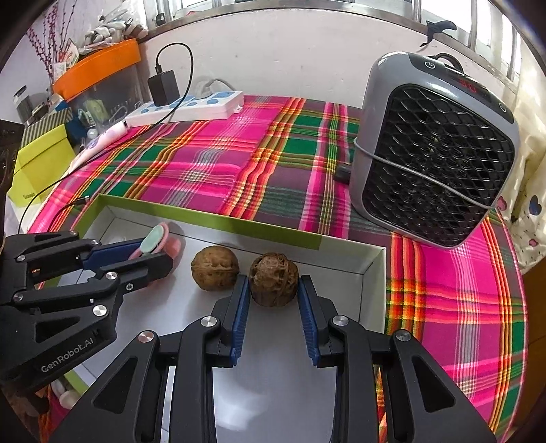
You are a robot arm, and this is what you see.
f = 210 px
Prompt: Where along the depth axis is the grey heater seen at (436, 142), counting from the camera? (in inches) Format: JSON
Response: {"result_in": 3.2}

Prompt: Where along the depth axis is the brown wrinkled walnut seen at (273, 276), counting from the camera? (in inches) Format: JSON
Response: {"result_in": 4.2}

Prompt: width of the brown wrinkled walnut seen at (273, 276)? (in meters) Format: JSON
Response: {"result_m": 0.026}

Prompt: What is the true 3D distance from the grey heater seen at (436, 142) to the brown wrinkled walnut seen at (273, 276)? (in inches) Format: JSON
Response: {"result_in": 4.7}

